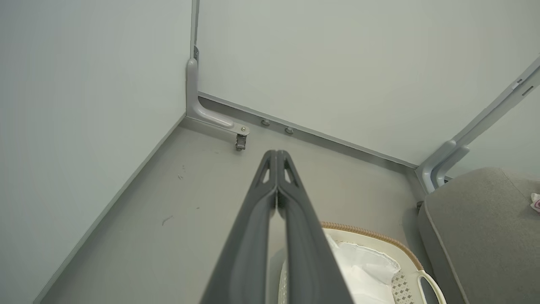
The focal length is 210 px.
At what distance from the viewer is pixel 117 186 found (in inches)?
14.89

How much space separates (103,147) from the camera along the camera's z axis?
0.311 metres

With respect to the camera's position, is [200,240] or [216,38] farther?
[216,38]

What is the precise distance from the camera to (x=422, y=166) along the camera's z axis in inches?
29.74

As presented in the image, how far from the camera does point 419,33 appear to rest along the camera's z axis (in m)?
0.498

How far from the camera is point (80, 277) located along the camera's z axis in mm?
342

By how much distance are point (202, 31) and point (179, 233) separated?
1.684 feet

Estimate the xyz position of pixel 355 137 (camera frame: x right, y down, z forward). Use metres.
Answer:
(0.304, -0.032, 0.731)

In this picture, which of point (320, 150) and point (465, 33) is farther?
point (320, 150)

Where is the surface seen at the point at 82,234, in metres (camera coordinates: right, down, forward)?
(-0.301, 0.143, 0.320)

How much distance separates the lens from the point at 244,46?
1.872 ft

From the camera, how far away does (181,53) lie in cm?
45.0

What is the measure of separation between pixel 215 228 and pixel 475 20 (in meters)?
0.790

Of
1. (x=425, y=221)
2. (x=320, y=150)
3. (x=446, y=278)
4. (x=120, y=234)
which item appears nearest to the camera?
(x=120, y=234)

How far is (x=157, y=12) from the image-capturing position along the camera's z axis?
326mm

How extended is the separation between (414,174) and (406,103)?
387 millimetres

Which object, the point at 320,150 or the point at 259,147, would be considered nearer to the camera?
the point at 259,147

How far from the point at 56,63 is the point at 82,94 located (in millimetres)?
51

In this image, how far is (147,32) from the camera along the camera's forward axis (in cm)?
32.0

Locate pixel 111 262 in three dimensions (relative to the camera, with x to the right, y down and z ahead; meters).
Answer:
(-0.295, 0.218, 0.372)

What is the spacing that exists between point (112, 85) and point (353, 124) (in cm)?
65.4

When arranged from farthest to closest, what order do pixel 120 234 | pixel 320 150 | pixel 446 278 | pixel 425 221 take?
pixel 320 150 > pixel 425 221 > pixel 446 278 > pixel 120 234
